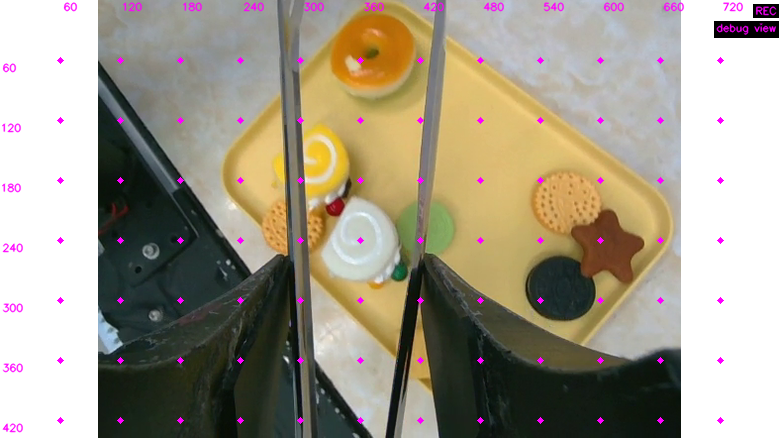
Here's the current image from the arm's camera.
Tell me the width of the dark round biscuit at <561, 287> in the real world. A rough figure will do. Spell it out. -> Five centimetres
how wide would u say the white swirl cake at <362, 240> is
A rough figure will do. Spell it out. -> Five centimetres
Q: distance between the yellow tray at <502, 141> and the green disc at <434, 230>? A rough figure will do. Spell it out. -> Nine centimetres
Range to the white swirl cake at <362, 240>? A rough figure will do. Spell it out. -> Thirty-one centimetres
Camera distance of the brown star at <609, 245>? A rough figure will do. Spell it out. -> Thirty centimetres
